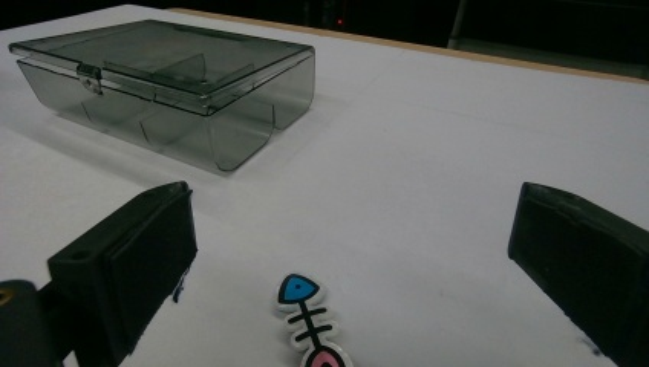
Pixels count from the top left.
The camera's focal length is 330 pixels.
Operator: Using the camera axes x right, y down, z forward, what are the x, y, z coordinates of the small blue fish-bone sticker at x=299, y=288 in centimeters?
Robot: (-1.0, 4.5, 14.1)
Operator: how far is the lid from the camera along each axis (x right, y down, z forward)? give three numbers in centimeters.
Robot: (-7.4, -11.0, 29.3)
